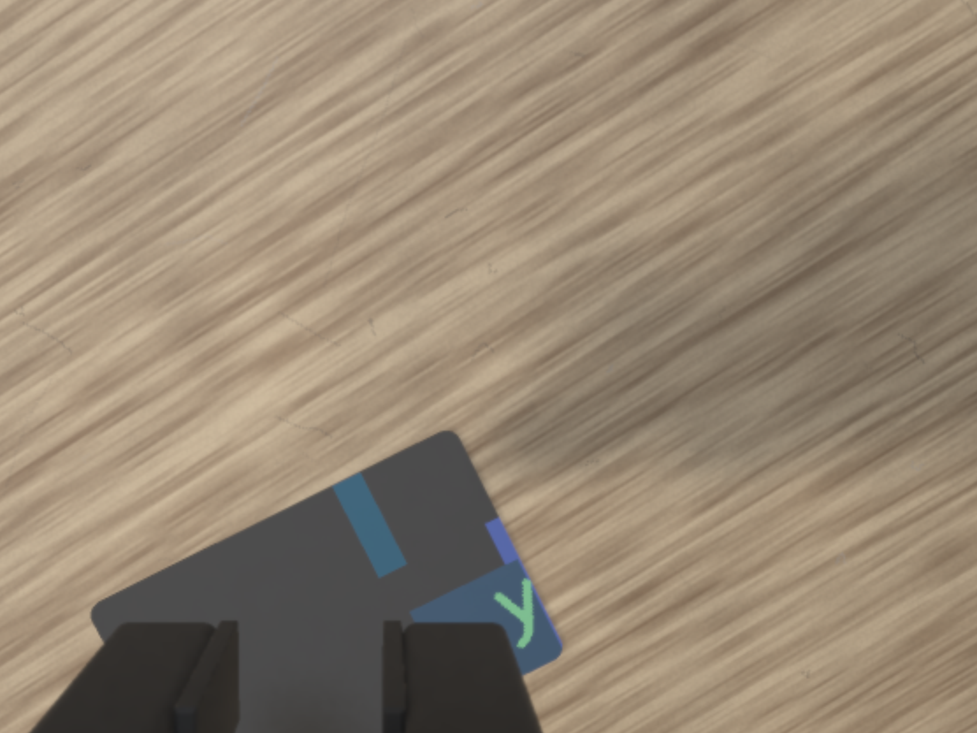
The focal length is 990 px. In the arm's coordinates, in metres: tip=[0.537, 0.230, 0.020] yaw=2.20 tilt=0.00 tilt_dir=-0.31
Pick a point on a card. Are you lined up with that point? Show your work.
Card: pixel (336, 603)
Going straight down, the gripper lands at: (340, 535)
Offset right in the image ≈ -0.001 m
Offset up in the image ≈ -0.015 m
Image right, in the arm's axes = (cos(yaw), sin(yaw)) = (cos(2.20), sin(2.20)) = (-0.589, 0.808)
Image up, in the arm's axes = (-sin(yaw), cos(yaw)) = (-0.808, -0.589)
Move = offset right · image right + offset up · image up = -0.001 · (-0.589, 0.808) + (-0.015) · (-0.808, -0.589) = (0.013, 0.008) m
New position = tip + move = (0.537, 0.230) + (0.013, 0.008) = (0.550, 0.238) m
Distance to move = √(0.013² + 0.008²) = 0.015 m
Lined up (within 0.02 m)? 0.015 < 0.02, so yes
